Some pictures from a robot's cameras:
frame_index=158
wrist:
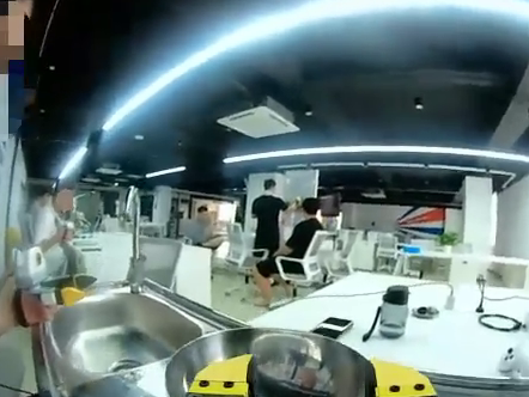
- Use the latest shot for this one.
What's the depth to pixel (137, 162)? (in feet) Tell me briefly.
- Approximately 19.1 feet.
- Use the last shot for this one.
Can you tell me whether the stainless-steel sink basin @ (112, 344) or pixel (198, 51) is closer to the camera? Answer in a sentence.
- The stainless-steel sink basin @ (112, 344) is closest.
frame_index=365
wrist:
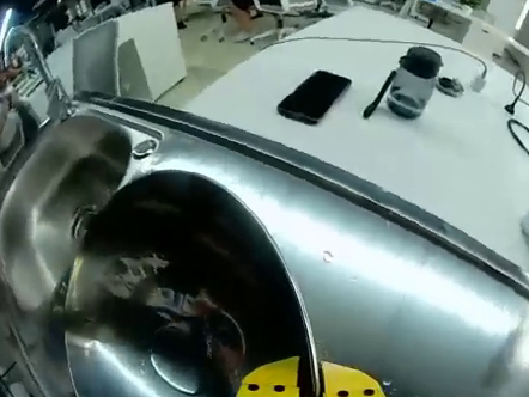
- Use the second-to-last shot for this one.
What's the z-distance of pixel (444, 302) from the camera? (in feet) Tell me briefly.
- Roughly 2.4 feet.
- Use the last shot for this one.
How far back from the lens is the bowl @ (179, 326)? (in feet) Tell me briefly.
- Roughly 0.5 feet from the viewpoint.
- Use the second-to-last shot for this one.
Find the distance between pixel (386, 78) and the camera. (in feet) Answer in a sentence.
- That's 8.0 feet.
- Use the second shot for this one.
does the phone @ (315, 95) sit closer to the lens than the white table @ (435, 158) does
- no
